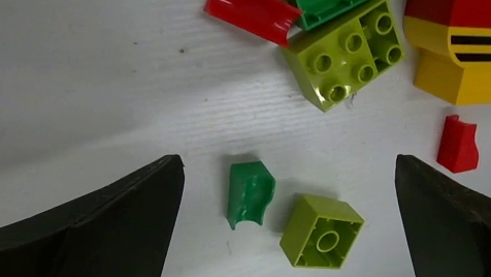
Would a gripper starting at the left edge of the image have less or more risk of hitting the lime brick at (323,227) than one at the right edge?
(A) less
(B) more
A
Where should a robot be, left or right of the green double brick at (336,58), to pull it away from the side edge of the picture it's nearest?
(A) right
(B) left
B
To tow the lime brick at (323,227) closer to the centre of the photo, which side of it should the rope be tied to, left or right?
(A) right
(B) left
B
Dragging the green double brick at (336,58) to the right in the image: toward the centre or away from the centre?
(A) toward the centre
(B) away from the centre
B
